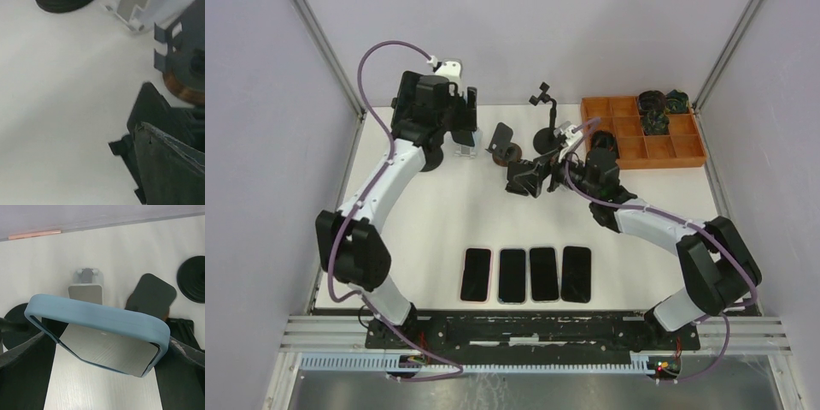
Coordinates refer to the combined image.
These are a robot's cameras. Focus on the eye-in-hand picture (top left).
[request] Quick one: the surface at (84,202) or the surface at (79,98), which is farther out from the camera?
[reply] the surface at (79,98)
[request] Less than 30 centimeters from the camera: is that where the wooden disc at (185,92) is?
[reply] no
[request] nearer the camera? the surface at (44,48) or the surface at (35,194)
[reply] the surface at (35,194)
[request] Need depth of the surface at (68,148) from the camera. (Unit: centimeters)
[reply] about 36.6 centimeters
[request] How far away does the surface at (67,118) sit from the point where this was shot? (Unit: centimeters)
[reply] about 38.6 centimeters
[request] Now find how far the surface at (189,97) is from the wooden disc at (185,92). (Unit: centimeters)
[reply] about 0.6 centimeters
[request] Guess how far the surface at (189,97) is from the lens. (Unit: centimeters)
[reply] about 36.4 centimeters
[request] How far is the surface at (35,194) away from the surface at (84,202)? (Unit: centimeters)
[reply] about 5.5 centimeters
